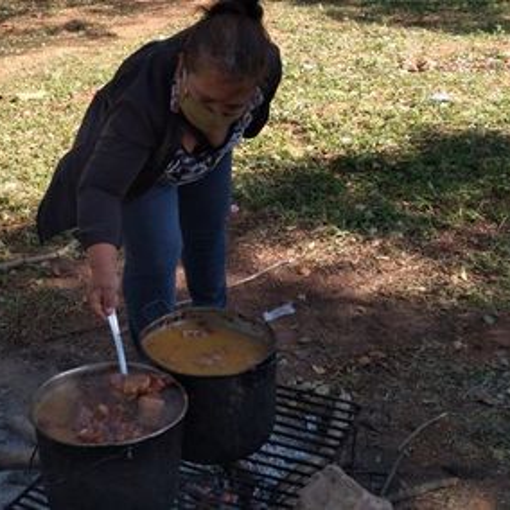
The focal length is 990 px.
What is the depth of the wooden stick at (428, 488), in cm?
297.3
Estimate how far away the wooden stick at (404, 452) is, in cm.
315.3
